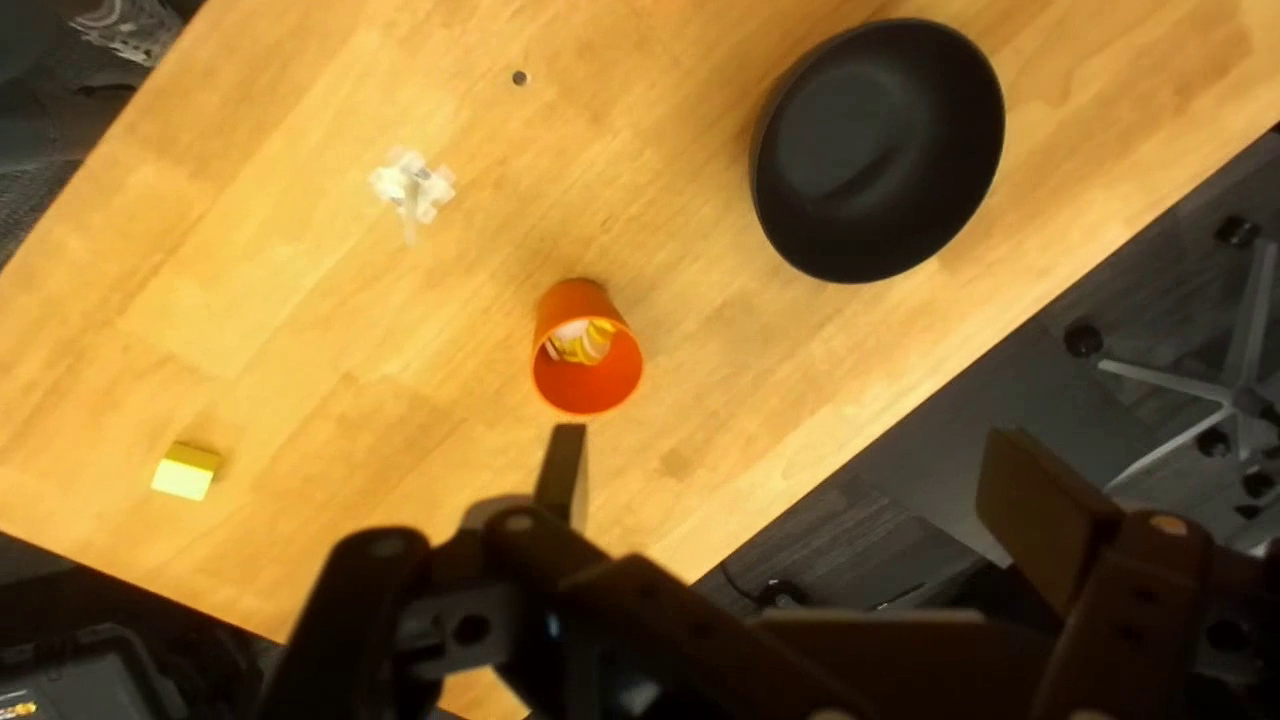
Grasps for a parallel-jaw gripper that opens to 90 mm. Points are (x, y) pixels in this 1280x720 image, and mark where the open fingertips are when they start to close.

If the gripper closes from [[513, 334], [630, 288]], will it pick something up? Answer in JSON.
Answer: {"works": true}

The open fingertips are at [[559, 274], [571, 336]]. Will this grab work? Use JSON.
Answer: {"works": true}

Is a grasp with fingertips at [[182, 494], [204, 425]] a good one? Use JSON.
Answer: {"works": true}

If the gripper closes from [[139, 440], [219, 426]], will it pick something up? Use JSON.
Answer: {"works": false, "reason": "slips"}

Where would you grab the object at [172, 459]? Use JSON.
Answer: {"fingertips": [[152, 449], [231, 471]]}

